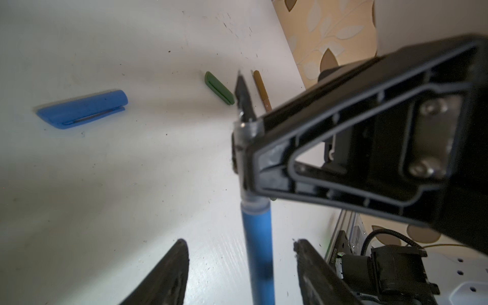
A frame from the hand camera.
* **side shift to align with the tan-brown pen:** 35 mm to the right
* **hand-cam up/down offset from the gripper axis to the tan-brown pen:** 54 mm up
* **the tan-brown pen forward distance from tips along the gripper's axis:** 312 mm
